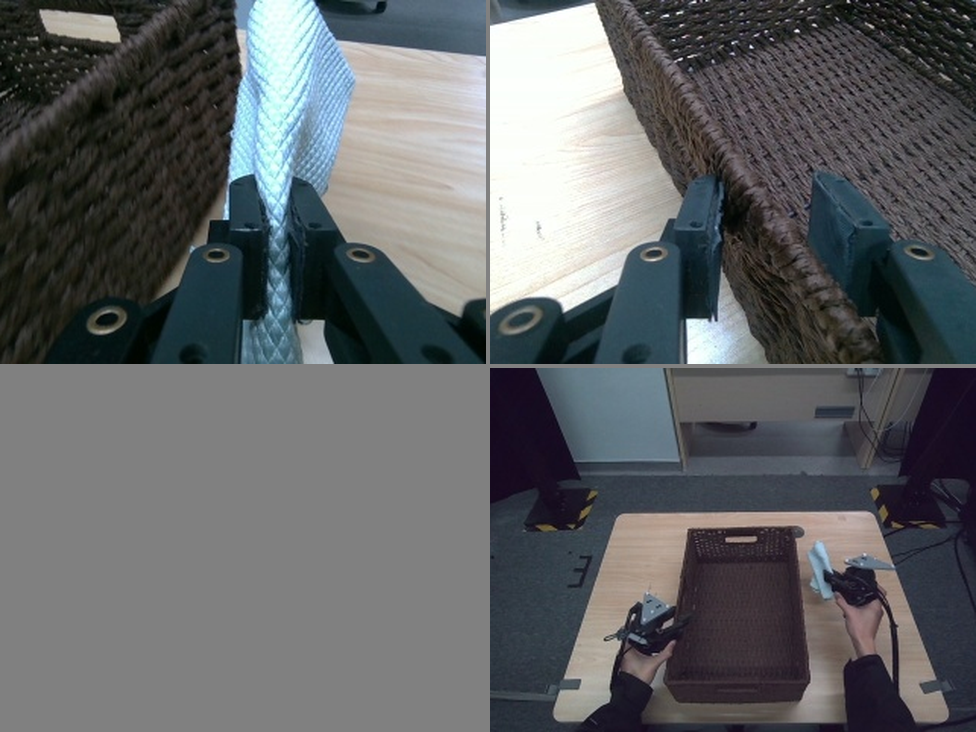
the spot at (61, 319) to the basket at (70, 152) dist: 6.8 cm
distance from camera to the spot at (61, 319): 12.9 cm
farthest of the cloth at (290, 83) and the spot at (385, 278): the cloth at (290, 83)
